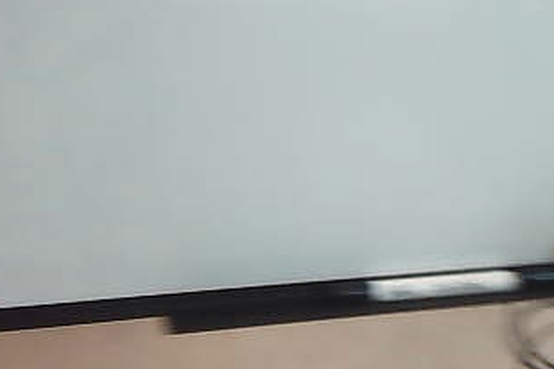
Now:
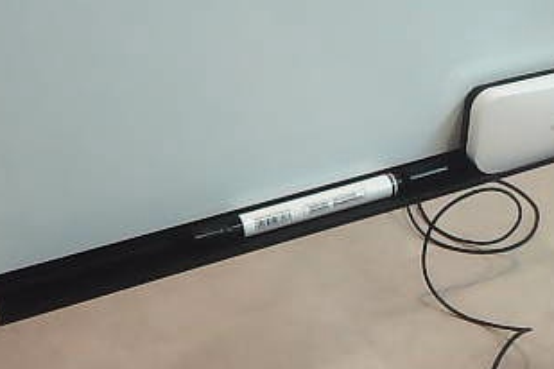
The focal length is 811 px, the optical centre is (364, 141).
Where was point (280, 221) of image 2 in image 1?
[407, 294]
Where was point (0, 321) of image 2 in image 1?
[172, 330]
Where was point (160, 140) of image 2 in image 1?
[321, 204]
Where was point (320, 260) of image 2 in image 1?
[412, 361]
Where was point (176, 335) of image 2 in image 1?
out of view
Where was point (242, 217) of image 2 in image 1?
[375, 285]
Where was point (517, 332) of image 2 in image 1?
out of view
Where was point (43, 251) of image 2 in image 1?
[209, 282]
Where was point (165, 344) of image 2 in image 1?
out of view
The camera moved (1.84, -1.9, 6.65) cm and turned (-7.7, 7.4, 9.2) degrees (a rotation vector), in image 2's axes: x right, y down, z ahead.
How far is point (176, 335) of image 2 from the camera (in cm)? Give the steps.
Same point in image 1: out of view, so can't triangulate
Depth ≈ 132.5 cm
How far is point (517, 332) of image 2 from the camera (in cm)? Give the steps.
Same point in image 1: out of view, so can't triangulate
Depth ≈ 134.7 cm
